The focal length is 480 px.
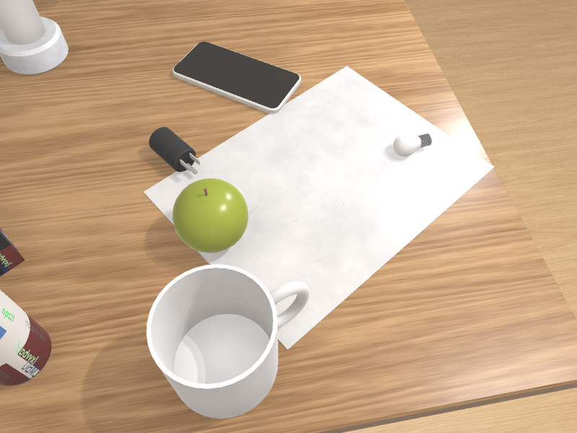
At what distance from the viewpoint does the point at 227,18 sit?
684mm

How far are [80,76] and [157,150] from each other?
0.19m

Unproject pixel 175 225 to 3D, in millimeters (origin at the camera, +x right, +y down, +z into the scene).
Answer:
(-103, 8, 437)

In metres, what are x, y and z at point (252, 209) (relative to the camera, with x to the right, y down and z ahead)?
(-0.037, -0.007, 0.499)

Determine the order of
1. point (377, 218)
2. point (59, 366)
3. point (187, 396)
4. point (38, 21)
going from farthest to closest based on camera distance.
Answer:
point (38, 21)
point (377, 218)
point (59, 366)
point (187, 396)

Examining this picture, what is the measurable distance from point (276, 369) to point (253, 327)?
44mm

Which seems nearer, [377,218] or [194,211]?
[194,211]

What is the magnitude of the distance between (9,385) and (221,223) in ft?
0.72

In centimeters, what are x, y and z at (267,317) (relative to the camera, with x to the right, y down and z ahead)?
(-1.6, 8.0, 37.9)

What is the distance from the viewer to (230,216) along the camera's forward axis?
1.402 ft

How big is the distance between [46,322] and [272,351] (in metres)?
0.23

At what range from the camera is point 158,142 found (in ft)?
1.68

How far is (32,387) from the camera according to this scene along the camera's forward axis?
15.62 inches

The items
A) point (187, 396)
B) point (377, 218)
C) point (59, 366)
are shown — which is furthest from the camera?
point (377, 218)

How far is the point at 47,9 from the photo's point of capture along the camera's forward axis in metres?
0.69

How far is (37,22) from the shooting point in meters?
0.59

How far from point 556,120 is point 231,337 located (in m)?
1.45

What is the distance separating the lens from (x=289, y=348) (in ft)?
1.37

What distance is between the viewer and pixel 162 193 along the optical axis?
1.670 feet

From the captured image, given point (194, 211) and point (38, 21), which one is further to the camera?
point (38, 21)

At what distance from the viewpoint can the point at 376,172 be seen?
1.733 feet

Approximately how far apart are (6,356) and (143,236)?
162 millimetres
